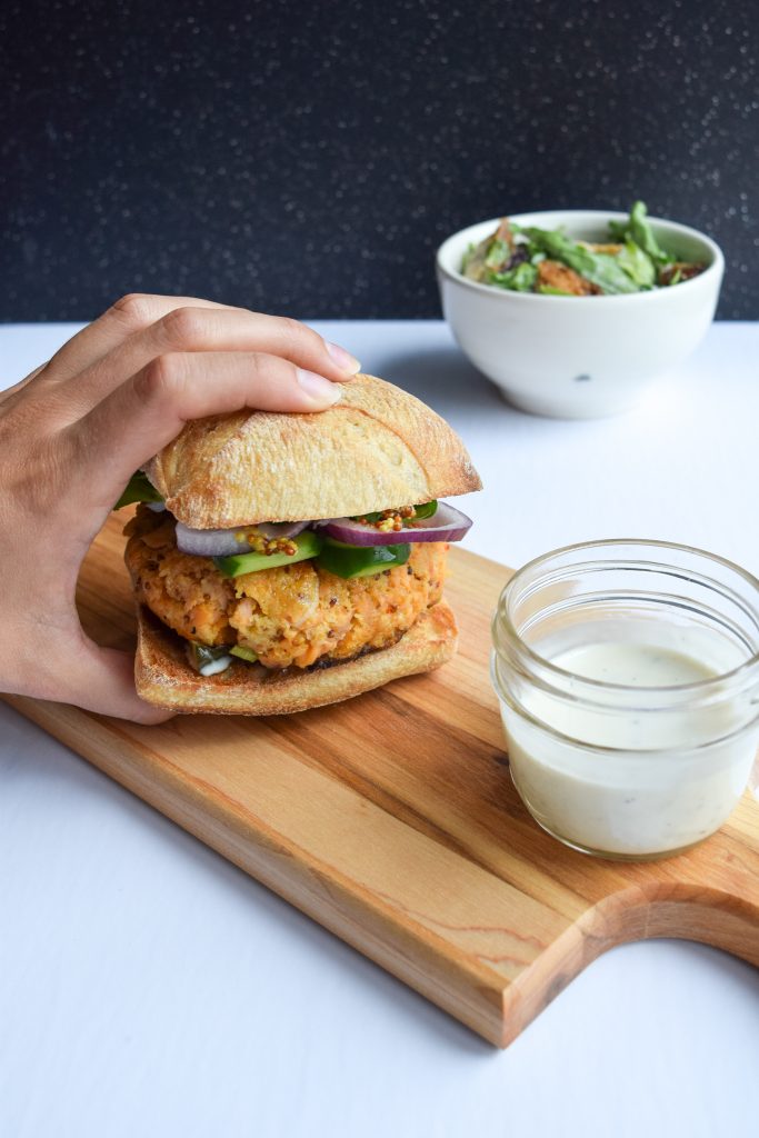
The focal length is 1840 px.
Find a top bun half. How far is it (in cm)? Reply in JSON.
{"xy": [313, 460], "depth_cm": 52.6}
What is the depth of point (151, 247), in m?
0.943
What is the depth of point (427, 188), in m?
0.913
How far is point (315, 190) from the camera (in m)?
0.918
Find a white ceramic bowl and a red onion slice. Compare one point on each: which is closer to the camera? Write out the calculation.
White ceramic bowl: at (578, 328), depth: about 72.5 cm
Red onion slice: at (411, 532), depth: about 54.2 cm
Compare the depths: 54.2 < 72.5
Closer to the camera: red onion slice
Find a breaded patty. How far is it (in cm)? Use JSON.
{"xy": [280, 600], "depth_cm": 54.0}
